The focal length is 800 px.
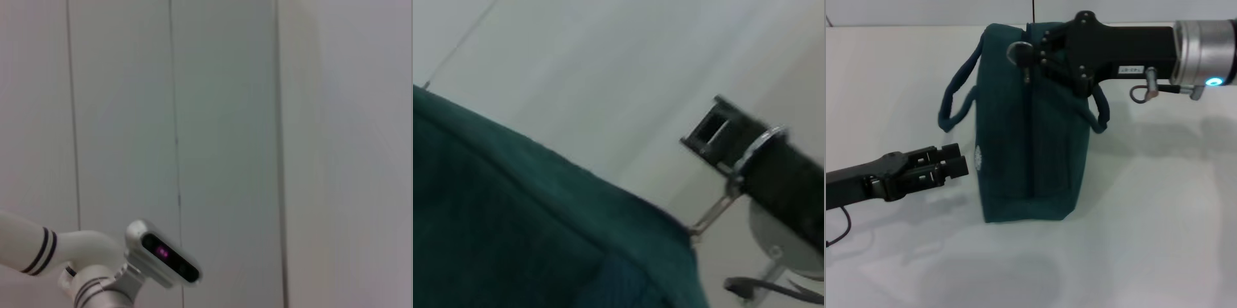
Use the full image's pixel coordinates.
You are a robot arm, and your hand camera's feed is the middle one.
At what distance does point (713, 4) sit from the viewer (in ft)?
3.548

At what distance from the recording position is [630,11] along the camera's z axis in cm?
91.0

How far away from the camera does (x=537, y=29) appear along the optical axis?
0.786 metres

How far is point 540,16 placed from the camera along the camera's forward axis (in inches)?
30.41

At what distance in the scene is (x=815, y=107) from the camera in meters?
1.630

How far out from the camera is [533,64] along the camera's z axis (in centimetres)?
82.9

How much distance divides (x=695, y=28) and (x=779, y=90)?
586mm

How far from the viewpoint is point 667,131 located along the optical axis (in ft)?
4.306

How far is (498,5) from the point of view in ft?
2.316

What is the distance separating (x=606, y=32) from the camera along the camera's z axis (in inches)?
35.49

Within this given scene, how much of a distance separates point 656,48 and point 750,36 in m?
0.303

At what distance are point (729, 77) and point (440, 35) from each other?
0.761 metres

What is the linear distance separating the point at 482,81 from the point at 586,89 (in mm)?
214

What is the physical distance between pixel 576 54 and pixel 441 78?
20.7 centimetres

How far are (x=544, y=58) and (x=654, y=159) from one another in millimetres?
557

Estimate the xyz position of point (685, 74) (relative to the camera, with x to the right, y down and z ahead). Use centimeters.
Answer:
(9.8, -11.7, 119.3)

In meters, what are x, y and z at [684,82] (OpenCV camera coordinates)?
(0.098, -0.107, 1.211)

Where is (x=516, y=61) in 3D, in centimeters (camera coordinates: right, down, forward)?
(-10.1, -9.3, 79.7)
